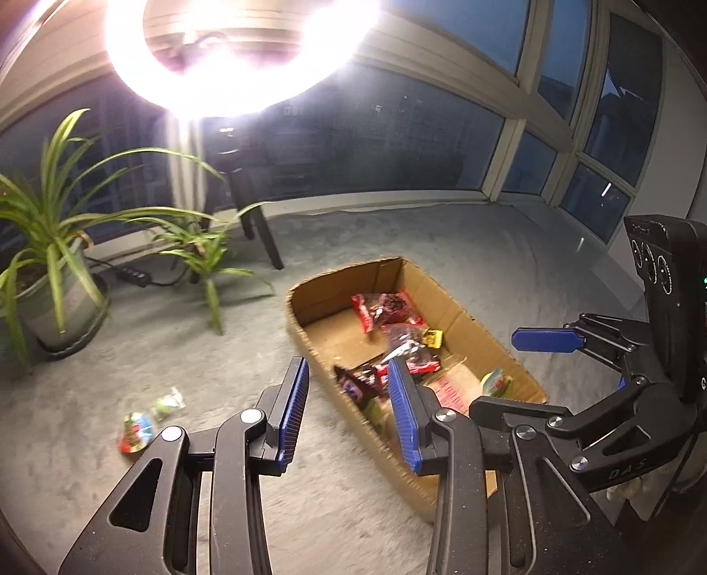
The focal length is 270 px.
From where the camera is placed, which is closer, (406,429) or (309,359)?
(406,429)

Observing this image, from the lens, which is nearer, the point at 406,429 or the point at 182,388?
the point at 406,429

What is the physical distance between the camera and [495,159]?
0.736 metres

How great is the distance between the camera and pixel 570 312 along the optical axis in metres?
0.442

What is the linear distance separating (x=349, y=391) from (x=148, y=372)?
219 millimetres

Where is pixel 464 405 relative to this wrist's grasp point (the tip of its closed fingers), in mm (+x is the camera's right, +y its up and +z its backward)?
(105, -67, -87)

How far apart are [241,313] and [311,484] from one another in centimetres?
21.0

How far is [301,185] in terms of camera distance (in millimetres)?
505

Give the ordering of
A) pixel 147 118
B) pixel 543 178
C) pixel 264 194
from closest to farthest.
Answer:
pixel 147 118
pixel 264 194
pixel 543 178

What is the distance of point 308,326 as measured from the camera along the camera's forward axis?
1.015ft

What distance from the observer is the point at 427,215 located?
2.002ft

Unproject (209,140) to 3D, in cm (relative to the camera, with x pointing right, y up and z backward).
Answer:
(-21.4, 23.4, -32.9)

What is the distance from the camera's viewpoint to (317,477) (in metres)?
0.196

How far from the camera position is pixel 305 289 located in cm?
28.4

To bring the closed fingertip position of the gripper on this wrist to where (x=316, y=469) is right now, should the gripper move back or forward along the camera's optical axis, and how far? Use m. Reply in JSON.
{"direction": "forward", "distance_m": 0.071}

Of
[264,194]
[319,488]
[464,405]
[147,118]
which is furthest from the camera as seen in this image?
[264,194]

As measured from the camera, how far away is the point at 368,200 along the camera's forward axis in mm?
581

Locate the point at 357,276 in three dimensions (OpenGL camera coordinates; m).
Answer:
(0.010, 0.021, -0.322)

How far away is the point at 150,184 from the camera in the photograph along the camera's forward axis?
32.6cm

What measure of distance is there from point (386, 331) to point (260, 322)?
0.482ft

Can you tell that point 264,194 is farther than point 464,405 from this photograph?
Yes

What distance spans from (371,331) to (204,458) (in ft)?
0.867

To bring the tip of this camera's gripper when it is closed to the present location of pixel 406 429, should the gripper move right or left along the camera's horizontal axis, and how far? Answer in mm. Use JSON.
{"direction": "right", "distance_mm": 19}

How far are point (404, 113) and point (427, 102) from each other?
7.4cm

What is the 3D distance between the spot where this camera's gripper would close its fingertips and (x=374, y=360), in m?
0.168

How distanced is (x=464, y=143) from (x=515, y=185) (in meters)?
0.498

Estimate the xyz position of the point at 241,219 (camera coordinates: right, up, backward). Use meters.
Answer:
(-0.162, 0.112, -0.374)
